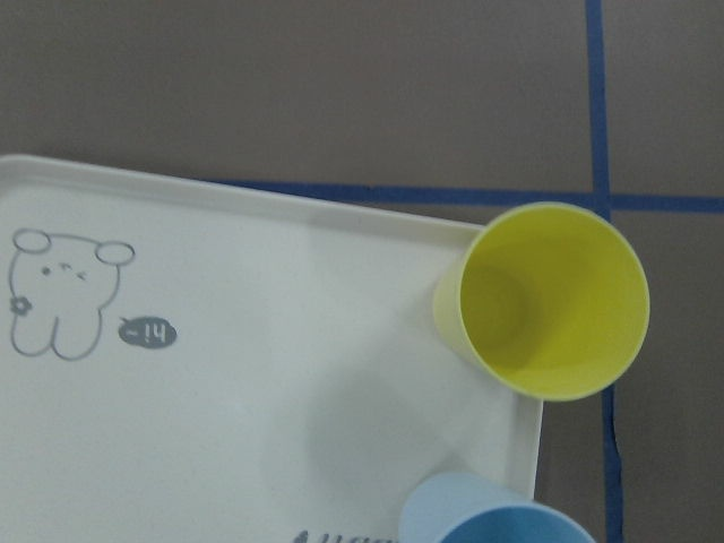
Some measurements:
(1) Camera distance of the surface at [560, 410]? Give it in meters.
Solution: 0.283
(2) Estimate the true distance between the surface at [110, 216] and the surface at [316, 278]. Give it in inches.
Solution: 4.3
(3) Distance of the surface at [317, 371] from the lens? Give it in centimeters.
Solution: 27.0
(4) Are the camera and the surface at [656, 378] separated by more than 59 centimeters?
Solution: Nope.
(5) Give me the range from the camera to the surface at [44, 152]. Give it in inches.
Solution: 10.7
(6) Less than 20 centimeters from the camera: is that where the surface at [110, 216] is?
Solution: Nope.
